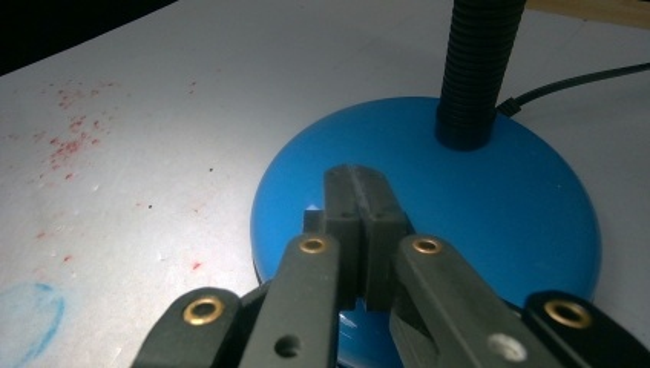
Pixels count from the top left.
In this image, the depth of the surface at [236, 190] is roughly 0.185 m.
The actual distance between the surface at [98, 327] and the surface at [236, 190] is close to 0.087 m.
The estimated depth of the surface at [431, 143] from the camera is 0.152 m.
Along the optical axis, the surface at [426, 117] is offset behind the surface at [477, 249] by 0.049 m.
Relative to the camera, the surface at [342, 327] sits at a depth of 0.107 m.
The surface at [267, 227] is at a depth of 0.136 m.
The actual distance between the surface at [267, 227] and the surface at [431, 143] is close to 0.082 m.
